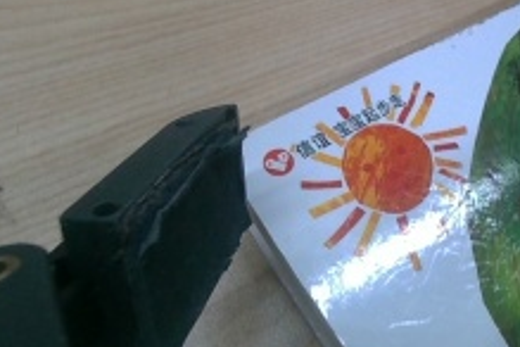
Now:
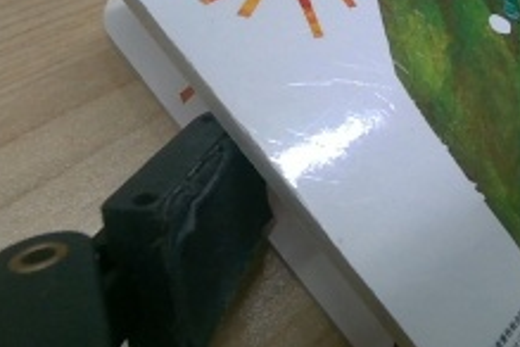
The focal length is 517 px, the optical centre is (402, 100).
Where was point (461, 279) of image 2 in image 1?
out of view
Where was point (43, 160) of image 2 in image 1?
hidden
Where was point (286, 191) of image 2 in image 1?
out of view
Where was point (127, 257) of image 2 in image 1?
on the gripper
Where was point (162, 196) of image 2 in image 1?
on the gripper
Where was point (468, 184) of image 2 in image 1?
out of view
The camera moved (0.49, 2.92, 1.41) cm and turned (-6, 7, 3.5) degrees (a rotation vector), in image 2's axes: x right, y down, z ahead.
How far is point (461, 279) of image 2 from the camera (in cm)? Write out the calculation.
In image 1: out of view, so can't triangulate
Depth by eye ≈ 7.5 cm
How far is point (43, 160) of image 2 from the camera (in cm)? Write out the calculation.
In image 1: hidden, so can't triangulate
Depth by eye ≈ 10.2 cm
